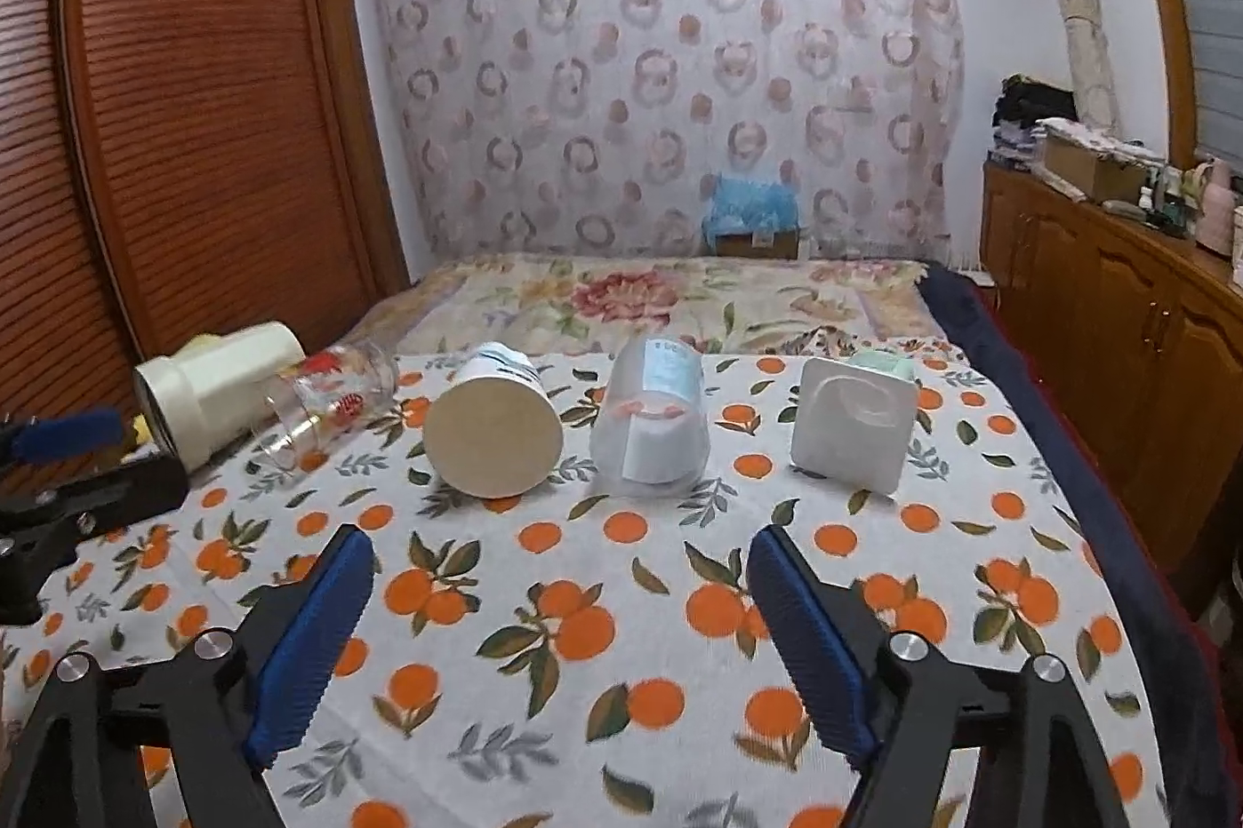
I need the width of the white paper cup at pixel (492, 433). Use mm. Roughly 69 mm
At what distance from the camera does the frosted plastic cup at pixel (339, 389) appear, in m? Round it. Roughly 0.35 m
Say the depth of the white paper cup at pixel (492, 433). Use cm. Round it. Roughly 28 cm
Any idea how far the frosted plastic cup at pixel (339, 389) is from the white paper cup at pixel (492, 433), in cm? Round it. Roughly 14 cm
